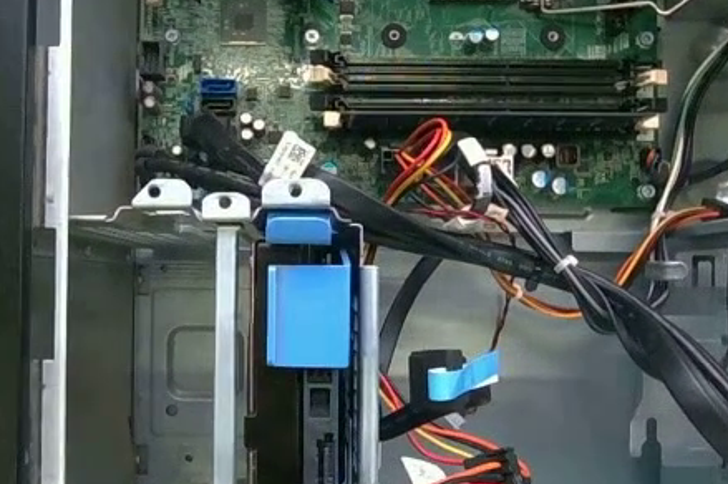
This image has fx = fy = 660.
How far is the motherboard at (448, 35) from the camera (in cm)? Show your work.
Physical size ≈ 24.3 cm
Edges: (141, 35), (659, 35)
Size in pixels = 659 - 141 = 518 px
Distance = focal length × physical size / size in pixels = 660 × 24.3 / 518 = 31.0 cm
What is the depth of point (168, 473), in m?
0.32
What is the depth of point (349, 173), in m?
0.31
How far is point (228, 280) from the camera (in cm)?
17.1
